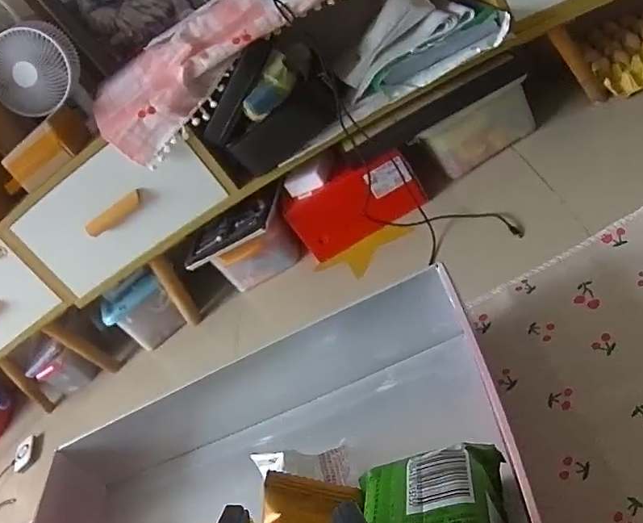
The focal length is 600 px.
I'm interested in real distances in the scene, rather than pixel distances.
Input: What's the length of the vector from the spot at <469, 22> to the spot at <17, 450>? Reply in plain English.
Output: Roughly 118.6cm.
Input: Please determine how far apart the spot at <198, 302> and the spot at <215, 408> are. Reply in plain English.
Output: Straight line: 85.1cm.
Input: Find the difference in distance from the camera, the spot at <198, 302> versus the spot at <469, 22>. Reply in plain English.
Output: Roughly 29.9cm.
Input: Tell me the distance between the camera and the spot at <215, 408>. Reply in plain English.
Output: 29.7cm, roughly.
